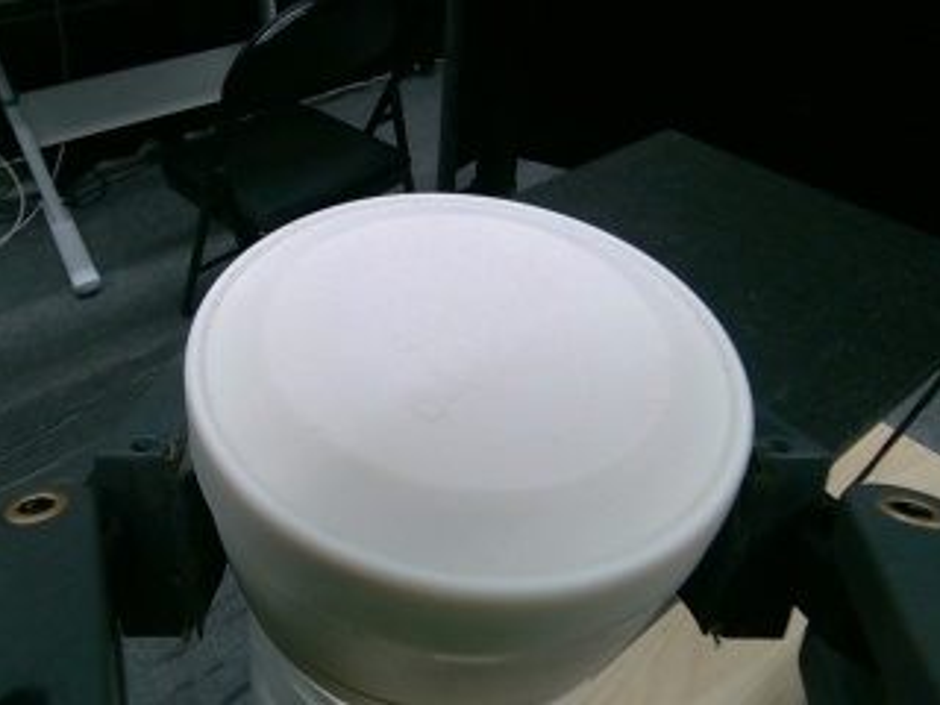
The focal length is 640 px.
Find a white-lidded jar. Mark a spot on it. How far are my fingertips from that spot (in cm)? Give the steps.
Where the fingertips would meet: at (430, 395), depth ~ 11.4 cm
White-lidded jar: at (468, 400), depth ~ 6.8 cm
Ahead = object depth - fingertip depth = 6.8 - 11.4 = -4.6 cm
Right of the fingertips ~ 0.0 cm
Down from the fingertips ~ -0.2 cm
Straight-line distance = sqrt(ahead**2 + right**2 + down**2) = sqrt((-4.6)**2 + 0.0**2 + (-0.2)**2) = 4.6 cm
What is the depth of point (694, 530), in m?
0.060
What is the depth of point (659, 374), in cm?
7.2
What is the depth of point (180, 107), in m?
1.836
